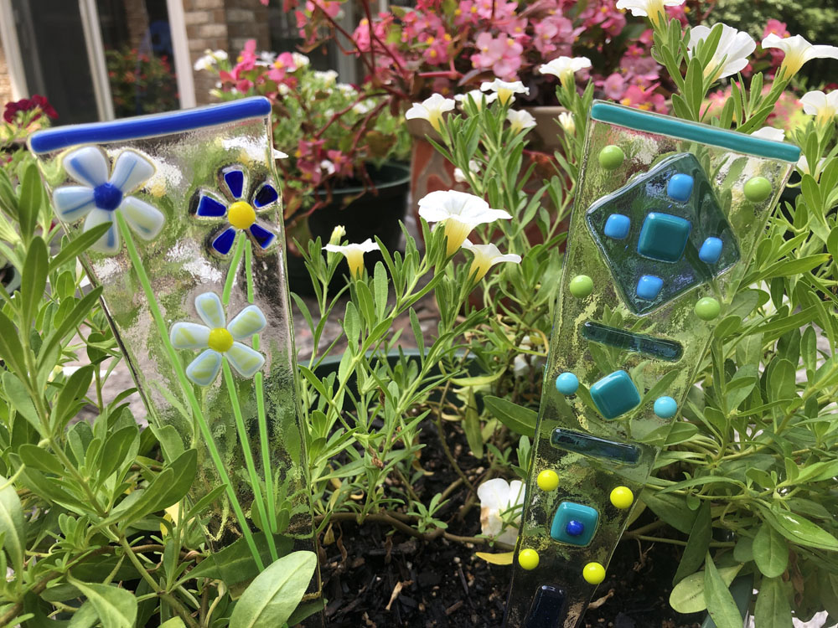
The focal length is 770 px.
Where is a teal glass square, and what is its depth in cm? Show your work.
Location: (576, 519)
Endpoints: (550, 529), (598, 517)
Span in the image = √((598 - 550)² + (529 - 517)²) = 49 px
True span ≈ 1.5 cm
Depth = focal length · true span / span in the image = 770 · 1.5 / 49 = 23.6 cm
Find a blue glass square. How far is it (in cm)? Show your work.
Location: (664, 237)
Endpoints: (637, 249), (690, 224)
Span in the image = √((690 - 637)² + (249 - 224)²) = 59 px
True span ≈ 1.5 cm
Depth = focal length · true span / span in the image = 770 · 1.5 / 59 = 19.6 cm
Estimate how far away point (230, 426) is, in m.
0.208
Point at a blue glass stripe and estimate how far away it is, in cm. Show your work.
Location: (149, 125)
Endpoints: (28, 143), (270, 106)
Span in the image = √((270 - 28)² + (143 - 106)²) = 245 px
True span ≈ 5.6 cm
Depth = focal length · true span / span in the image = 770 · 5.6 / 245 = 17.6 cm
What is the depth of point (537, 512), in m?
0.231
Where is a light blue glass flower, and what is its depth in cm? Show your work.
Location: (107, 195)
Endpoints: (63, 162), (158, 233)
Span in the image = √((158 - 63)² + (233 - 162)²) = 119 px
True span ≈ 2.7 cm
Depth = focal length · true span / span in the image = 770 · 2.7 / 119 = 17.5 cm
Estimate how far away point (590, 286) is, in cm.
20.1
